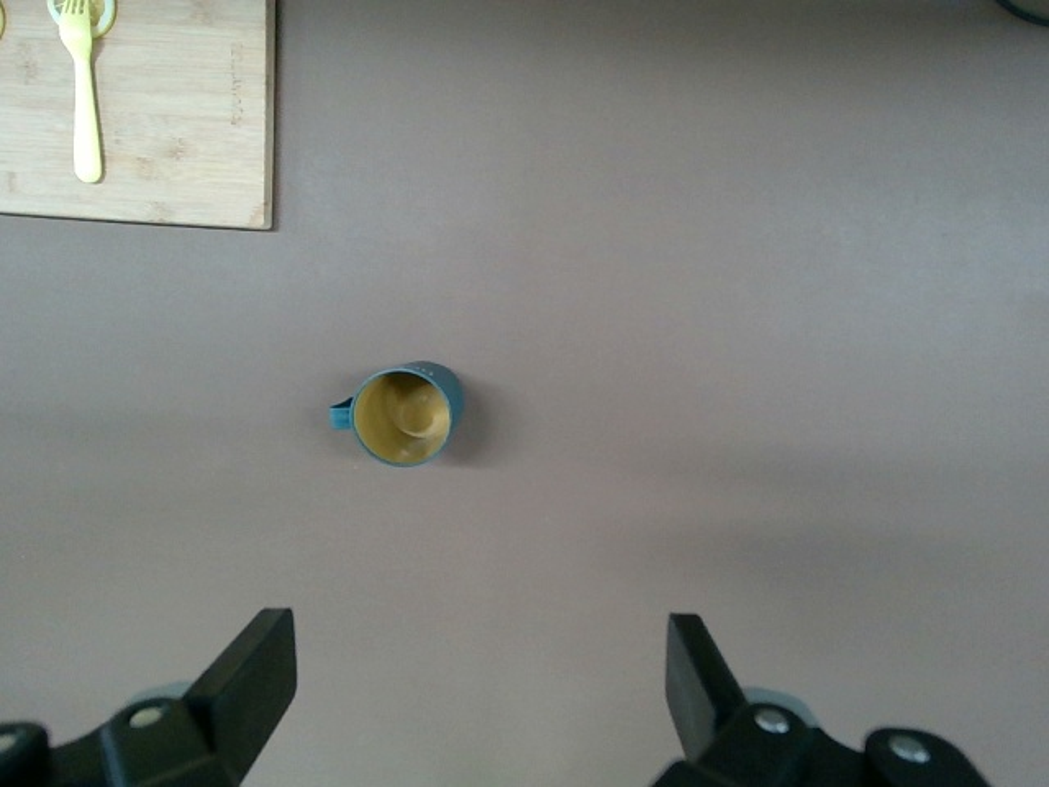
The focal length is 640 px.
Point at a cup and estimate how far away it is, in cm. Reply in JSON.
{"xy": [402, 413], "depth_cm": 60.5}
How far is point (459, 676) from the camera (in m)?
0.642
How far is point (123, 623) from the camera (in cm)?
64.7
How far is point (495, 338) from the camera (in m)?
0.593
